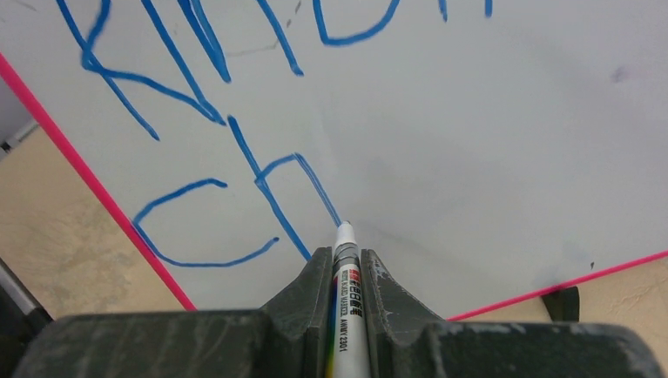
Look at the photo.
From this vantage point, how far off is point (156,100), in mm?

164

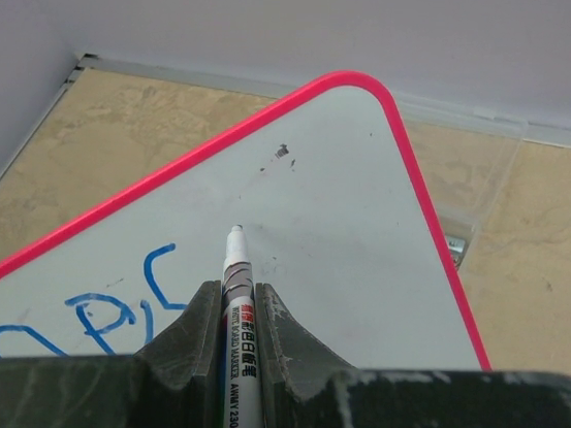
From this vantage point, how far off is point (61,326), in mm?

202

